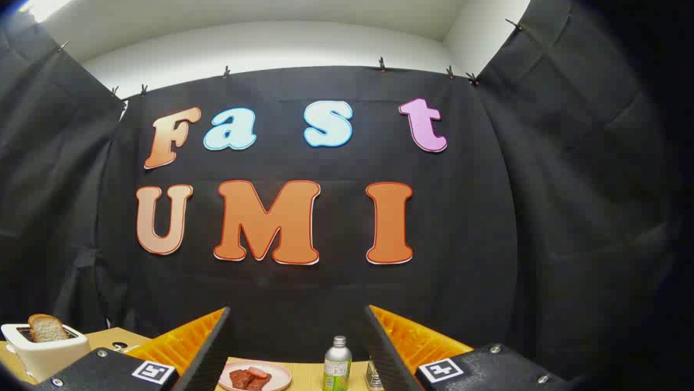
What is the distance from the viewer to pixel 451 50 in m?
1.700

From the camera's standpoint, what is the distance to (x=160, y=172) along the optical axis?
88.3 cm

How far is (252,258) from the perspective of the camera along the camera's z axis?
0.781 metres

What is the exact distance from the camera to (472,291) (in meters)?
0.792

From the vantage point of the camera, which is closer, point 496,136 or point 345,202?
point 345,202

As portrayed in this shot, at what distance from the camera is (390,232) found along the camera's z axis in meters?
0.851

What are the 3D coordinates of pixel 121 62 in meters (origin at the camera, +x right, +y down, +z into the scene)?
(-1.892, -1.442, 1.262)

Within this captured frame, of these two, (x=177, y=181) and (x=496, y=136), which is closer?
(x=177, y=181)

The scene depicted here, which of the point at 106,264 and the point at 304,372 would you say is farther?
the point at 106,264

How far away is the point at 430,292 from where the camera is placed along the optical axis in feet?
2.600

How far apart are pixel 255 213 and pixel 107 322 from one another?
0.977m

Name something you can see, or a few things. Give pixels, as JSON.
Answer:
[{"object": "toaster", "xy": [42, 353]}]

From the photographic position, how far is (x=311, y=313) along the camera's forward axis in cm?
73.3

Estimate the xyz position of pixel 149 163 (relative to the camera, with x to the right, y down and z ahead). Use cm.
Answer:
(-88.0, -18.4, 89.3)

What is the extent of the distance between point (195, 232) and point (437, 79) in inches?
54.56

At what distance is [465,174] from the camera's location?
0.949m

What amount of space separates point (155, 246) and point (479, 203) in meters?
1.285

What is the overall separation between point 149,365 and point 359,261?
30.95 inches
